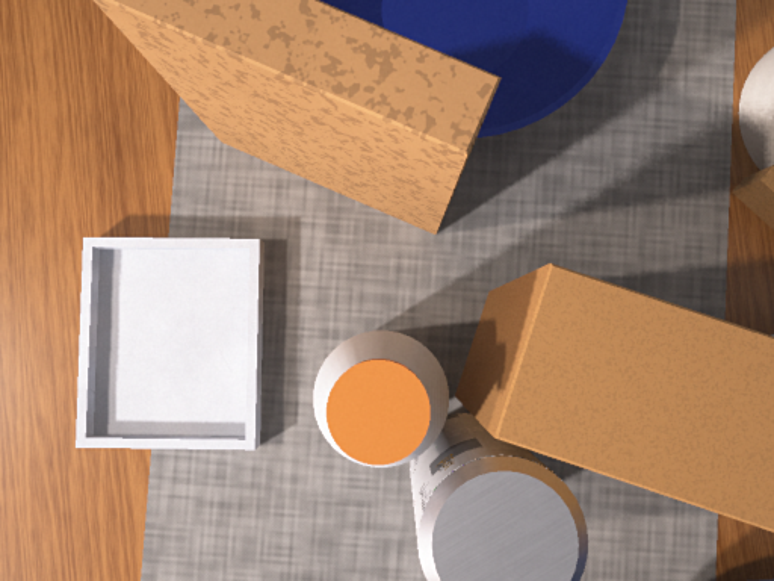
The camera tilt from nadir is 3 degrees.
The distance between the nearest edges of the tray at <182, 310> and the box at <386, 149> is 3.7 centimetres.
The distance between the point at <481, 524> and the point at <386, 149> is 12.1 centimetres.
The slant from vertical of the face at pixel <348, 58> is 90 degrees.
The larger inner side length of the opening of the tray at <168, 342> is 9.1 centimetres.
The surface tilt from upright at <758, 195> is 0 degrees.
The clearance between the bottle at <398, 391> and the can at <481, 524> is 0.7 centimetres.
